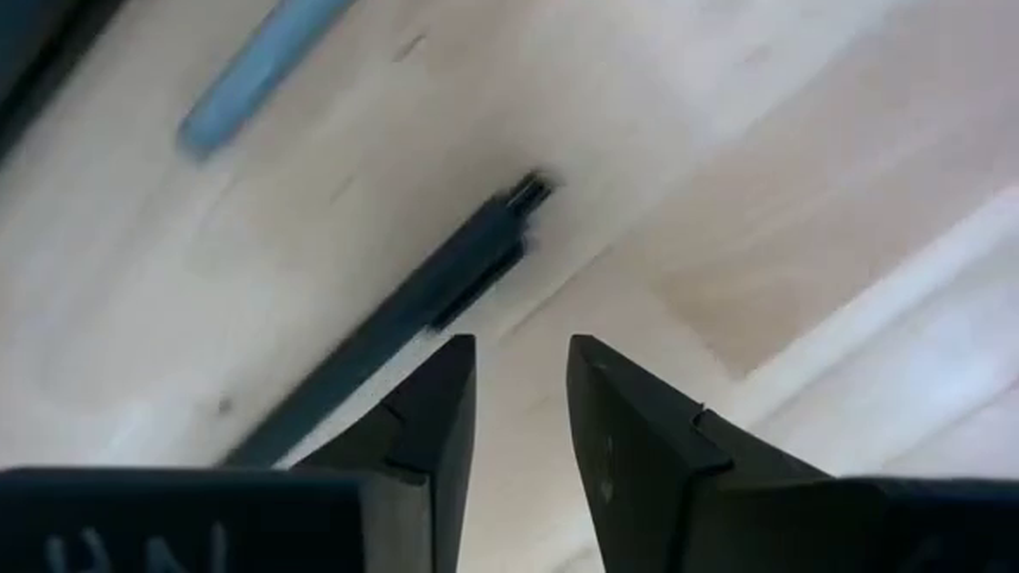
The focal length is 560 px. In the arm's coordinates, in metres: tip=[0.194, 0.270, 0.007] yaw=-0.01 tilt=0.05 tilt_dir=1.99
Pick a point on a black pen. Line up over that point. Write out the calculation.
Black pen: pixel (427, 302)
Where the gripper would land: (519, 332)
Offset right in the picture ≈ -0.020 m
Offset up in the picture ≈ 0.008 m
Picture right, in the arm's axes = (cos(yaw), sin(yaw)) = (cos(-0.01), sin(-0.01)) = (1.000, -0.010)
Picture up, in the arm's axes = (-sin(yaw), cos(yaw)) = (0.010, 1.000)
Move = offset right * picture right + offset up * picture up = -0.020 * (1.000, -0.010) + 0.008 * (0.010, 1.000) = (-0.020, 0.008) m
Target = tip + move = (0.194, 0.270) + (-0.020, 0.008) = (0.174, 0.278) m
Distance to move = sqrt((-0.020)^2 + 0.008^2) = 0.022 m
Lined up before moving (within 0.02 m)? 0.022 >= 0.02, so no
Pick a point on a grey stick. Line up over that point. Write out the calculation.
Grey stick: pixel (280, 50)
Where the gripper would land: (519, 332)
Offset right in the picture ≈ -0.045 m
Offset up in the picture ≈ 0.059 m
Picture right, in the arm's axes = (cos(yaw), sin(yaw)) = (cos(-0.01), sin(-0.01)) = (1.000, -0.010)
Picture up, in the arm's axes = (-sin(yaw), cos(yaw)) = (0.010, 1.000)
Move = offset right * picture right + offset up * picture up = -0.045 * (1.000, -0.010) + 0.059 * (0.010, 1.000) = (-0.044, 0.059) m
Target = tip + move = (0.194, 0.270) + (-0.044, 0.059) = (0.150, 0.329) m
Distance to move = sqrt((-0.044)^2 + 0.059^2) = 0.074 m
Lined up before moving (within 0.02 m)? 0.074 >= 0.02, so no
